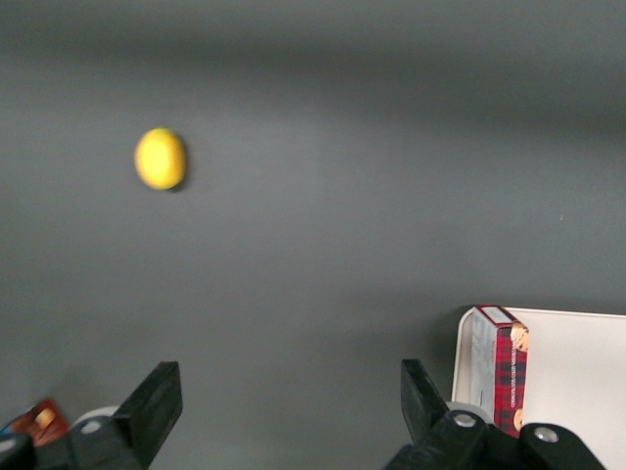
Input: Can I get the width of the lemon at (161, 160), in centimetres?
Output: I'd estimate 7 cm.
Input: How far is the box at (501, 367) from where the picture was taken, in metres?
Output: Roughly 0.44 m.
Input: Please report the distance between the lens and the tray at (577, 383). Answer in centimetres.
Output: About 55 cm.
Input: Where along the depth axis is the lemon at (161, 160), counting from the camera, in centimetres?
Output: 51 cm.
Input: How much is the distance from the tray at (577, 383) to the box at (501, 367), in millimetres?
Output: They're about 205 mm apart.
